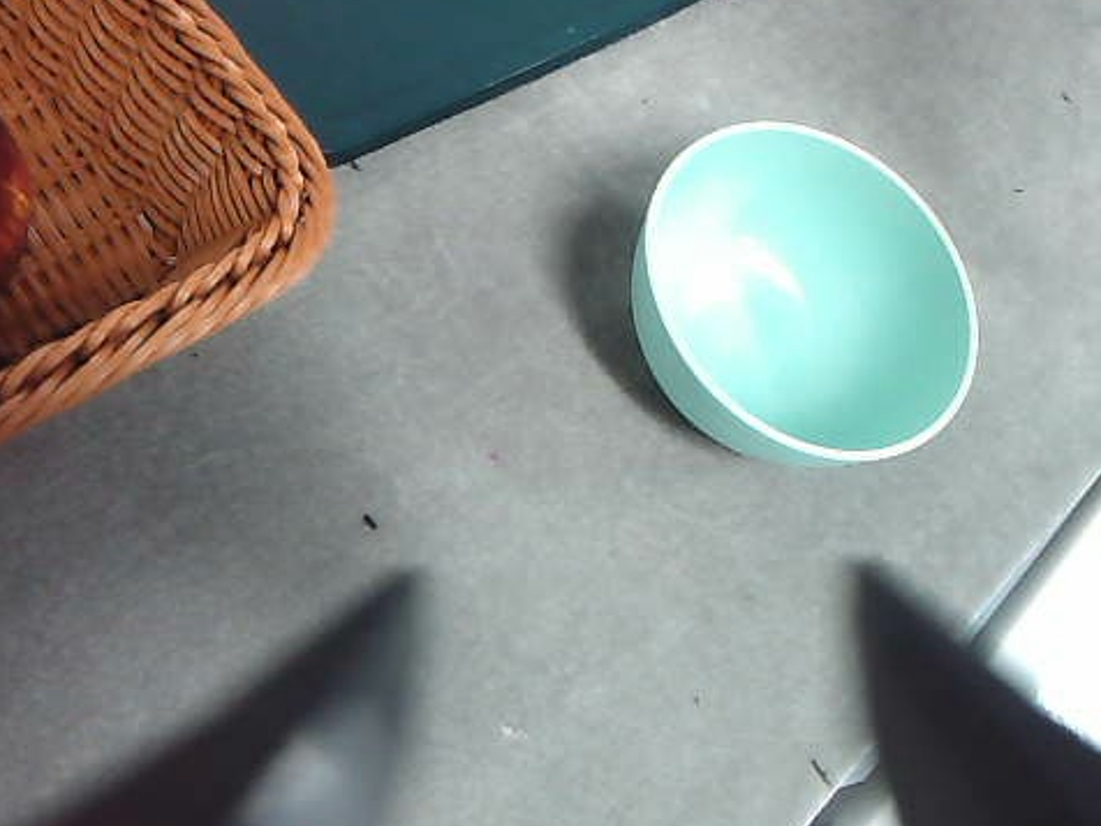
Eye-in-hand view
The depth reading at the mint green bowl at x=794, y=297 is 40 centimeters.
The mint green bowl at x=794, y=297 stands 5 centimeters high.
